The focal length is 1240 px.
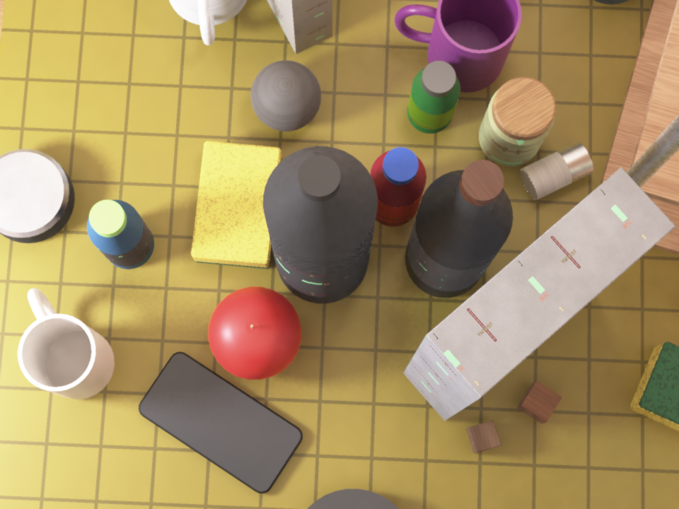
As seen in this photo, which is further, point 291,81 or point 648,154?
point 291,81

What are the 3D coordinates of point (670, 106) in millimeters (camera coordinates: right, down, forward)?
(278, -124, 1044)

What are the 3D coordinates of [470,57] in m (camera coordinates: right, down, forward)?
(0.118, -0.177, 1.117)

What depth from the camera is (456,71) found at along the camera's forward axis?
3.808 feet

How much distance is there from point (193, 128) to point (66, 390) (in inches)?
11.41

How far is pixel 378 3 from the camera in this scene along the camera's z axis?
1229mm

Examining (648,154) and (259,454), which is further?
(259,454)

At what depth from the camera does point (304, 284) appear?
3.543ft

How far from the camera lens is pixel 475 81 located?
1.18 meters

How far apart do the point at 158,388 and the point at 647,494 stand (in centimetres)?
45.9

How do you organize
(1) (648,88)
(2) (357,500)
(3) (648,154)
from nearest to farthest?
(3) (648,154) < (2) (357,500) < (1) (648,88)

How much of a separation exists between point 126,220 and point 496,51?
360 mm

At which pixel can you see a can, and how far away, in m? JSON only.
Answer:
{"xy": [33, 196], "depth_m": 1.154}

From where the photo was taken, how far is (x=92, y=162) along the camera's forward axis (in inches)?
47.12

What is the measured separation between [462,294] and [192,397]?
0.886ft

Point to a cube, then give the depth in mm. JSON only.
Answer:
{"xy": [483, 437], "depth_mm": 1126}

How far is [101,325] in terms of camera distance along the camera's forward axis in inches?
45.95

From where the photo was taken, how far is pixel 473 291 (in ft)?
3.86

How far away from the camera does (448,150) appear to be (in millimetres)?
1201
